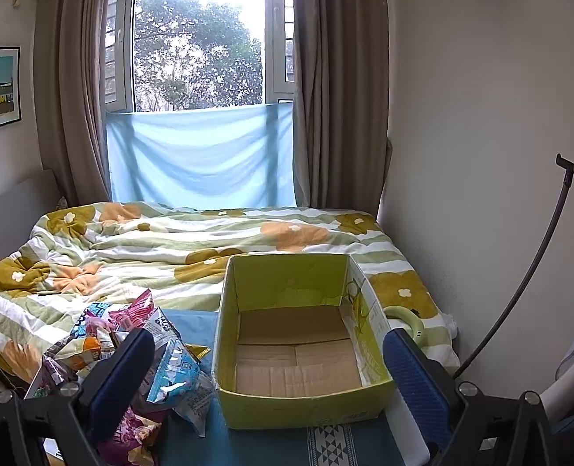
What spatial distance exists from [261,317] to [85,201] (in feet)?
4.79

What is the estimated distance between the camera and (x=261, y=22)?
1.23 meters

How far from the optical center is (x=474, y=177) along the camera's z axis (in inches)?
28.52

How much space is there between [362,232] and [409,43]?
970 mm

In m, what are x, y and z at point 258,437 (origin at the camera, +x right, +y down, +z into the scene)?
(-0.036, 0.288, 0.302)

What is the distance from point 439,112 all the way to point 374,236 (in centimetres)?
61.3

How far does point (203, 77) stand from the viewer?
53.10 inches

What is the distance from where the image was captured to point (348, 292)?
0.52 meters

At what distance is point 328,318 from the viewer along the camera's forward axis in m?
0.52

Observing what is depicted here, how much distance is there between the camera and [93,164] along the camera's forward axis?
1.22 m

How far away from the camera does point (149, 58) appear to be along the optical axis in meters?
1.23

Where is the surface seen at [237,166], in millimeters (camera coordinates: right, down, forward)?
(-289, -397, 1566)

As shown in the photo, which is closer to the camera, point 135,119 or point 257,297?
point 257,297

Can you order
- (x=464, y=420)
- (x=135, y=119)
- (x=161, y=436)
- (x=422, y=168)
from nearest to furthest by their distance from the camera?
(x=464, y=420), (x=161, y=436), (x=422, y=168), (x=135, y=119)

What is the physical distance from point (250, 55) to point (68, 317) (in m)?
1.57

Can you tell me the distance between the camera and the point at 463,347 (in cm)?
73.0

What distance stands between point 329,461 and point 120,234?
4.007 ft

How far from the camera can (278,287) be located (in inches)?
21.06

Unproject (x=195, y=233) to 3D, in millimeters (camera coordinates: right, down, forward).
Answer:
(-397, 0, 1134)

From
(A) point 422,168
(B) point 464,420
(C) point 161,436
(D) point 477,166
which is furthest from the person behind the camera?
(A) point 422,168

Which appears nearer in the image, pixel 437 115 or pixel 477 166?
pixel 477 166

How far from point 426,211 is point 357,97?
2.291 ft

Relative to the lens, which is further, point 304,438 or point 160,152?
point 160,152
